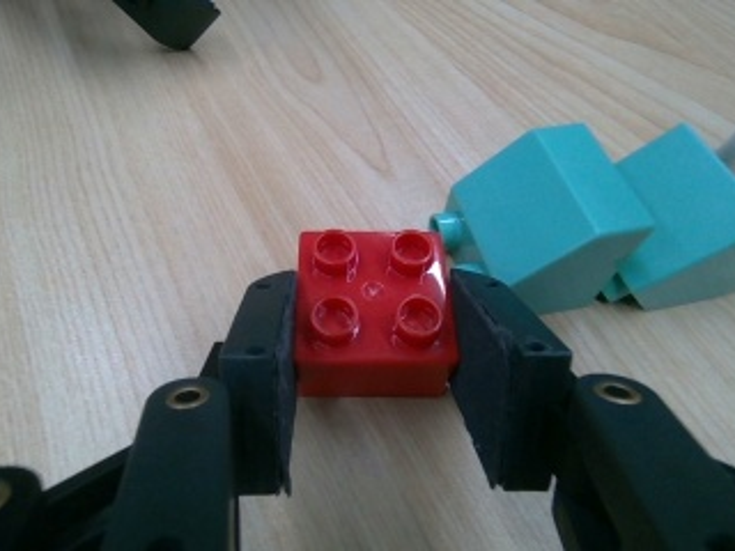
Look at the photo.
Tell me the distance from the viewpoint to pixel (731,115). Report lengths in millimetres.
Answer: 174 millimetres
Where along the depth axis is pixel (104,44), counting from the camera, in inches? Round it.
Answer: 7 inches
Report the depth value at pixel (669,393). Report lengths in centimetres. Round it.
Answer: 12 centimetres
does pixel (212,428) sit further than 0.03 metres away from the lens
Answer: yes
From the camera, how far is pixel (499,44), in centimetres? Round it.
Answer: 19 centimetres
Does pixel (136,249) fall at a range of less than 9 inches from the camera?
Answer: yes
